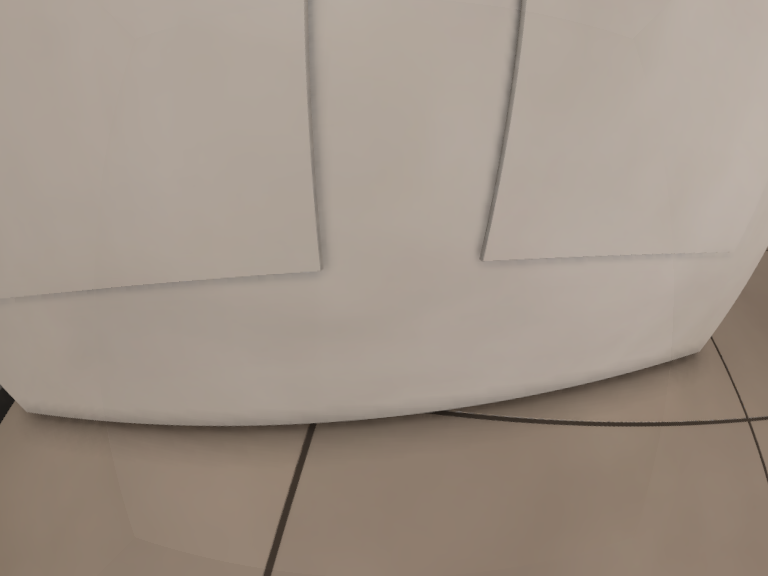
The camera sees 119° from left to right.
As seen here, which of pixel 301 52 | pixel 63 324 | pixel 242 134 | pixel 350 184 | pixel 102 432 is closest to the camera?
pixel 301 52

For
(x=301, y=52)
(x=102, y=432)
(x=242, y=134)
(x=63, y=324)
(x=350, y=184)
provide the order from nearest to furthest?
(x=301, y=52)
(x=242, y=134)
(x=350, y=184)
(x=63, y=324)
(x=102, y=432)

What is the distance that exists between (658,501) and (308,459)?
0.37m

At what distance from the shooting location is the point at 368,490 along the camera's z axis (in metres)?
0.30

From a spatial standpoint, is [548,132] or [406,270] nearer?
[548,132]

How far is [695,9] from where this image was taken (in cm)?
12.1

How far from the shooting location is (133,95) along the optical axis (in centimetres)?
13.3

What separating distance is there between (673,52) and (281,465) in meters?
0.45

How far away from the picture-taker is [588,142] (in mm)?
183

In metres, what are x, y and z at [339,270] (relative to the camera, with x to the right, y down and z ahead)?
(-0.028, -0.011, 0.227)

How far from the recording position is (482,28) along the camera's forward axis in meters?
0.14

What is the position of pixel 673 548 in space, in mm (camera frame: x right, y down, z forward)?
(293, 264, 223)

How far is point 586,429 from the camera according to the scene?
0.34m

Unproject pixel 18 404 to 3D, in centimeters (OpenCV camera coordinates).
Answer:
(-50.6, 16.1, 31.2)

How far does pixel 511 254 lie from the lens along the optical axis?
0.23 metres

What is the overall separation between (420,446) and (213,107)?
32.9 centimetres

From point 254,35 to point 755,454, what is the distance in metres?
0.67

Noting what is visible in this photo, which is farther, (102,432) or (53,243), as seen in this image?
(102,432)

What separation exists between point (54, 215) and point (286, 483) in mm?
291

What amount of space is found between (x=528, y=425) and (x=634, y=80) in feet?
1.09

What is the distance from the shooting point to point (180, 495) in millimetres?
279

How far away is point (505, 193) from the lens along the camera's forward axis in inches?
7.91
